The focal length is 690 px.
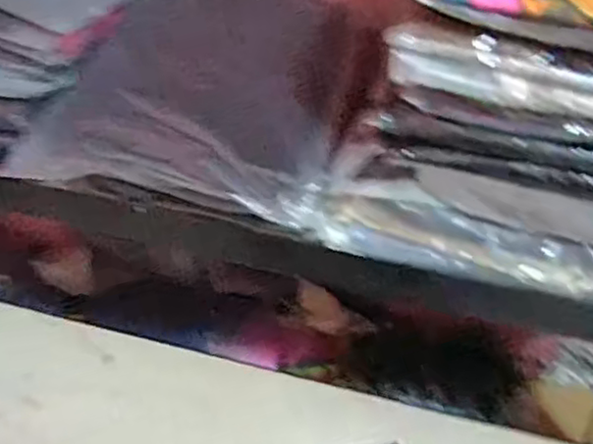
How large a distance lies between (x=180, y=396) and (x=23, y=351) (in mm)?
199

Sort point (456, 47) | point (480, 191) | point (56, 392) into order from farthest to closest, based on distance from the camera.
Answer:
point (56, 392), point (480, 191), point (456, 47)

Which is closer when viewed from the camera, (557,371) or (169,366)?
(169,366)

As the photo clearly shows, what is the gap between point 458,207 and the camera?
24.82 inches

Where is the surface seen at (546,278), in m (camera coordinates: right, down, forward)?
(0.227, 0.051, 0.635)

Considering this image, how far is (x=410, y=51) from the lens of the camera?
546 millimetres

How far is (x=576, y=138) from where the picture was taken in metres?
0.585

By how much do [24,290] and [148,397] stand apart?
734 millimetres

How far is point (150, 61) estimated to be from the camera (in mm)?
701

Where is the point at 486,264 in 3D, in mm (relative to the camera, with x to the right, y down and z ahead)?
(175, 39, 644)

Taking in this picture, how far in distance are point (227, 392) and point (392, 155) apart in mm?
347

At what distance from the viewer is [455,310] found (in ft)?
4.111

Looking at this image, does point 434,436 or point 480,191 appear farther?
point 434,436

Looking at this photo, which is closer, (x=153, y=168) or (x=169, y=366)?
(x=153, y=168)

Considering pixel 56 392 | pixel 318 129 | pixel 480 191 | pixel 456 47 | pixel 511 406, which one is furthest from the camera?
pixel 511 406

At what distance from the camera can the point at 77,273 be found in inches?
56.28

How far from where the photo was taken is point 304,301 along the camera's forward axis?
1.304m

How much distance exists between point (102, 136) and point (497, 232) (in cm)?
37.7

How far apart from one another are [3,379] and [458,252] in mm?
538

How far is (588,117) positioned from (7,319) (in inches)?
26.92

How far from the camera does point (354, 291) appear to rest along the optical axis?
1.292m

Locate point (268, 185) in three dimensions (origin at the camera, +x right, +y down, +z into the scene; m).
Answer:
(-0.025, -0.032, 0.613)

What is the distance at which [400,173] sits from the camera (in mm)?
635
